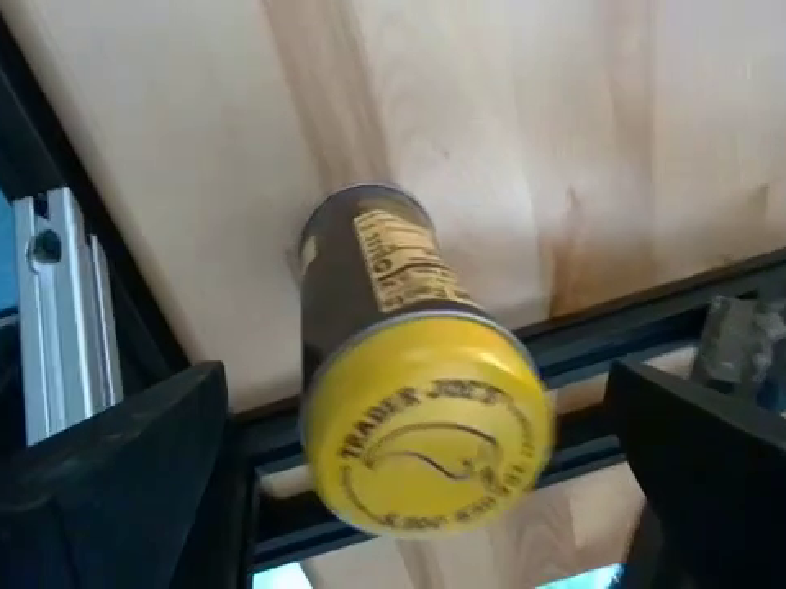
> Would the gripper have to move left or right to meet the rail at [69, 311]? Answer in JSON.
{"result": "left"}
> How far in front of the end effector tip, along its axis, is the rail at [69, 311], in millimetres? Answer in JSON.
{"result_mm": 51}
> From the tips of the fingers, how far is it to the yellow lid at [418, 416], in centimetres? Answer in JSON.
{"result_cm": 1.6}
